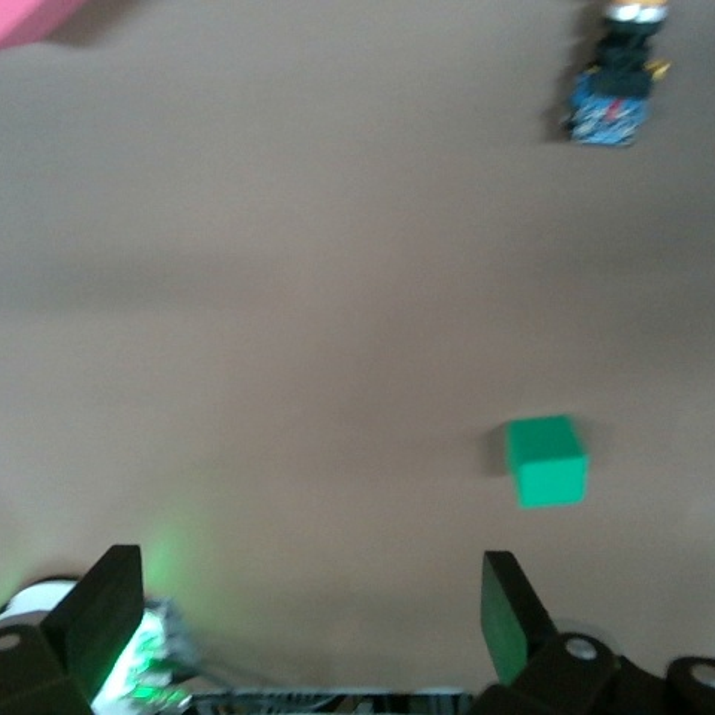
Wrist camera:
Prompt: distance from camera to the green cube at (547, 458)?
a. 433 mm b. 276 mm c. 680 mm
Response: a

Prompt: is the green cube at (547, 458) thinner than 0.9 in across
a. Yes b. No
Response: b

